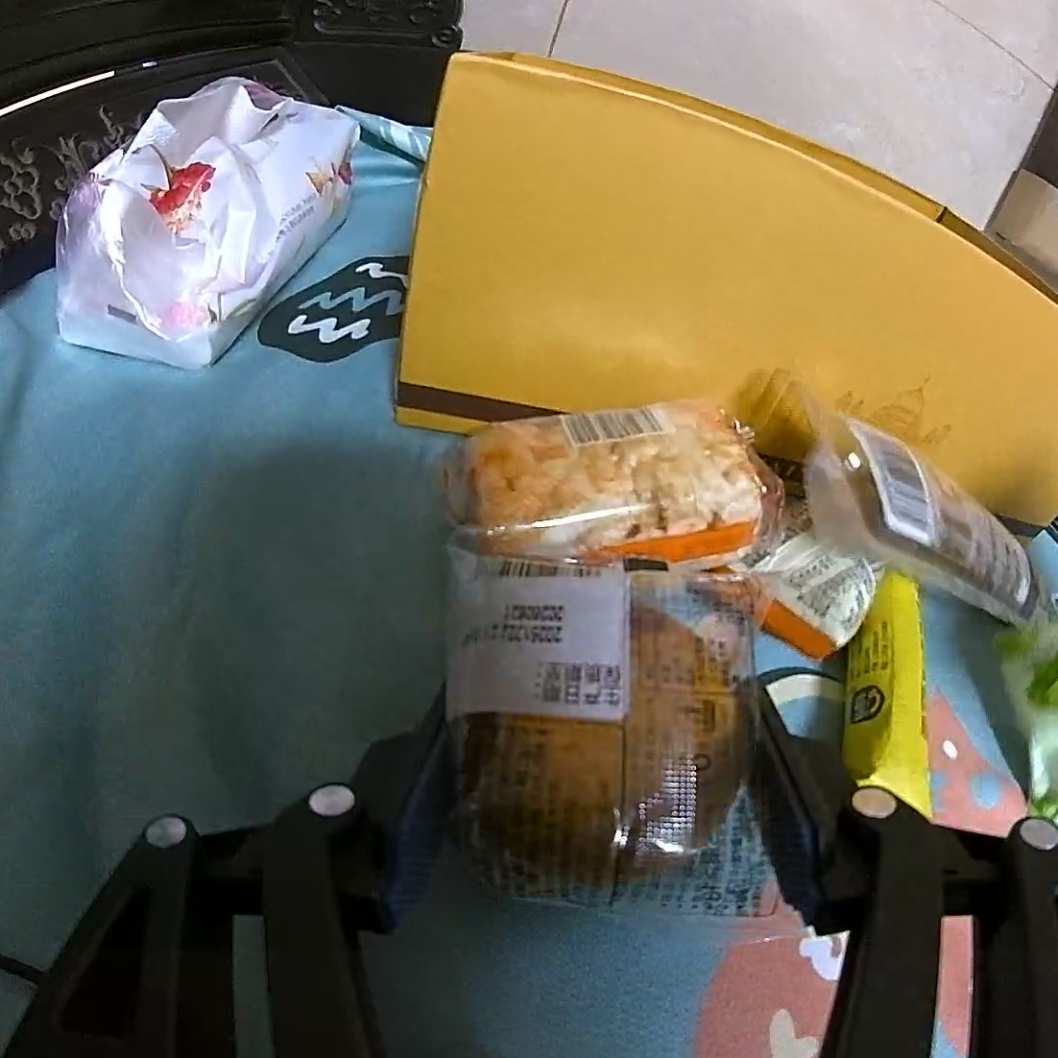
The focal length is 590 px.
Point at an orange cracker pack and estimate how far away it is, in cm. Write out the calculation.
Position in the image: (610, 485)
Edge pixels: (452, 503), (768, 471)
Span in the image = √((768 − 452)² + (503 − 471)²) = 318 px
Physical span ≈ 8.3 cm
Distance = focal length × physical span / span in the image = 590 × 8.3 / 318 = 15.4 cm
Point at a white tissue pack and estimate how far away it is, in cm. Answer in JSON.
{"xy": [206, 215], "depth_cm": 17.0}
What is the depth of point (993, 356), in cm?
17.1
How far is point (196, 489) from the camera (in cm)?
14.8
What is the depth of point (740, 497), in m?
0.148
